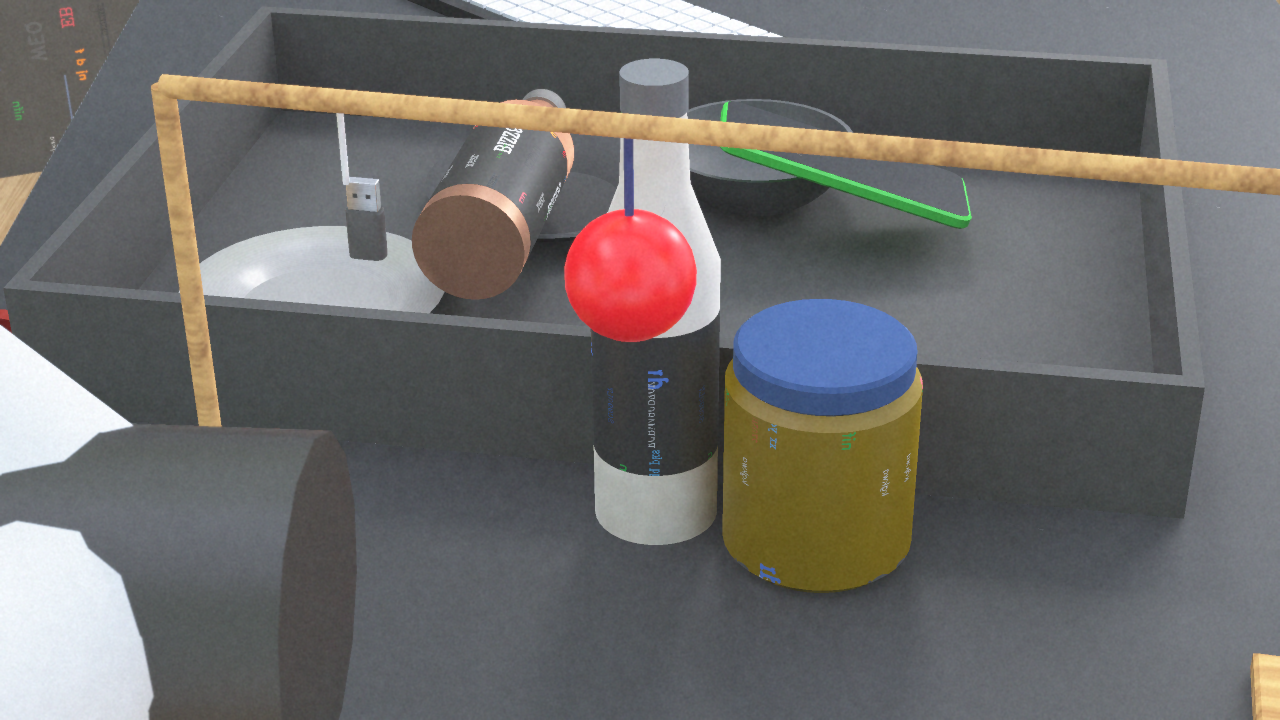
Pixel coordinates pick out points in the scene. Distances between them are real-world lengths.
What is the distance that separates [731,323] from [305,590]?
2.348ft

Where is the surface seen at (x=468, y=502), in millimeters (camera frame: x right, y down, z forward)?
(-85, 71, 1003)

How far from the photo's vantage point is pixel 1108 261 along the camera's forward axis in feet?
3.96

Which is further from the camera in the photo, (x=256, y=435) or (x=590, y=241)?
(x=590, y=241)

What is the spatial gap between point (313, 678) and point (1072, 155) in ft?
1.17

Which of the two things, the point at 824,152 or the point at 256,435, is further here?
the point at 824,152

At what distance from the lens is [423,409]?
1.03 meters

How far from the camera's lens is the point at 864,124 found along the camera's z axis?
1.33 m

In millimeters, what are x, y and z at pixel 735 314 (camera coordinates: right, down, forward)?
(54, -26, 1155)

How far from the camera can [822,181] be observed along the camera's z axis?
1173 millimetres

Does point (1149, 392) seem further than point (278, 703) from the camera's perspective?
Yes

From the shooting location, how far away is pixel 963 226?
1.18 m

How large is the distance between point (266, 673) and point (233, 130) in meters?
0.94

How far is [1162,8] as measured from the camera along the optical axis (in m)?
1.56

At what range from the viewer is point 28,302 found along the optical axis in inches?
41.01

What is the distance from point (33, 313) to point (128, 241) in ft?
0.43

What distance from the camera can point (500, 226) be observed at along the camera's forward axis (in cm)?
110.4
